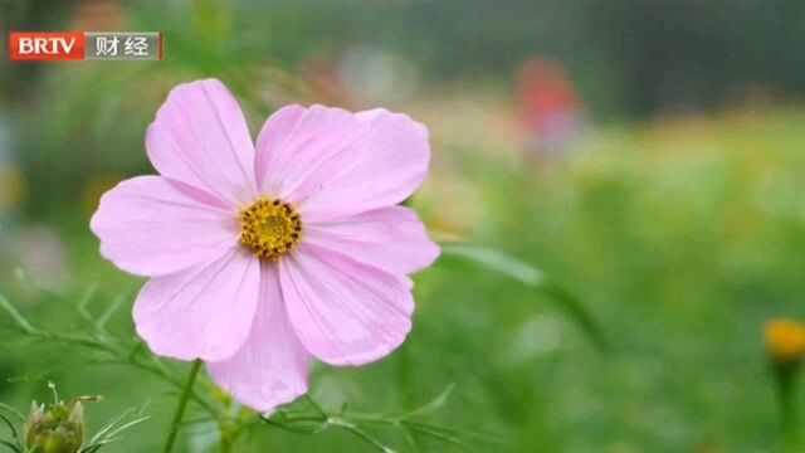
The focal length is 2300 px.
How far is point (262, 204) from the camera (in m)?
0.494
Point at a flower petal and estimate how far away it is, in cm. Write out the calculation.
Pixel: (266, 355)
Opposite edges: (258, 409), (276, 266)
Span in pixels = sqrt((276 - 258)^2 + (409 - 266)^2) = 144 px
Physical span: about 3.0 cm
Distance = focal length * physical span / span in pixels = 2300 * 3.0 / 144 = 47.9 cm
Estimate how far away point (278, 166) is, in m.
0.492
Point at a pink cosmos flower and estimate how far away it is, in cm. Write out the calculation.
Pixel: (272, 238)
Opposite edges: (101, 240), (425, 235)
Span in pixels = sqrt((425 - 101)^2 + (240 - 235)^2) = 324 px
Physical span: about 6.8 cm
Distance = focal length * physical span / span in pixels = 2300 * 6.8 / 324 = 48.3 cm
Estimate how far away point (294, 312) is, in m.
0.478
